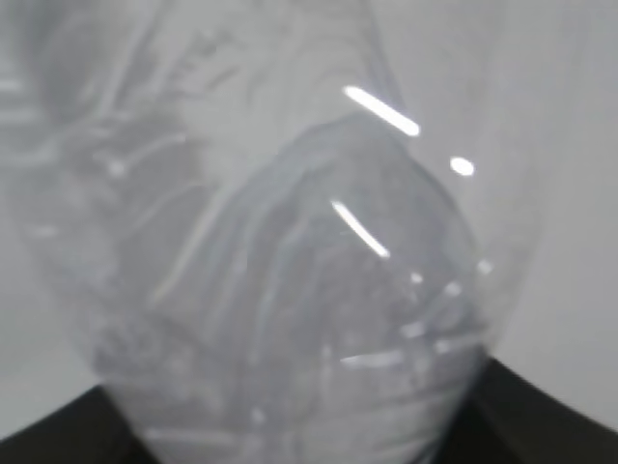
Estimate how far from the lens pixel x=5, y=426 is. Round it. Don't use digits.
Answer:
nine inches
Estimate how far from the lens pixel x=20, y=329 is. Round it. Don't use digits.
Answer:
ten inches
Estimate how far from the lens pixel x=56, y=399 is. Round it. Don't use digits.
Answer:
ten inches
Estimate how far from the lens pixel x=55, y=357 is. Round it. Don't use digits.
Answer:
ten inches
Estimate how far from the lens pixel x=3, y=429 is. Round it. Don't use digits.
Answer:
nine inches
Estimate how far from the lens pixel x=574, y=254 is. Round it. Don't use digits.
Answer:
thirteen inches
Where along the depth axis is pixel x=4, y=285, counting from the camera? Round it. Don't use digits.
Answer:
ten inches
